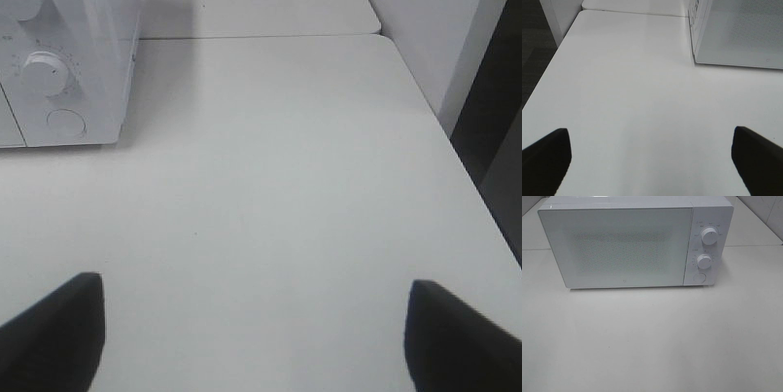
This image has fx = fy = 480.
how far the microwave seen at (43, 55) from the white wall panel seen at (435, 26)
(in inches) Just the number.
16.8
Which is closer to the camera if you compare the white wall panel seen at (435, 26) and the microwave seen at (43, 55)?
microwave
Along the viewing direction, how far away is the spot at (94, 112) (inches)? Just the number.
18.9
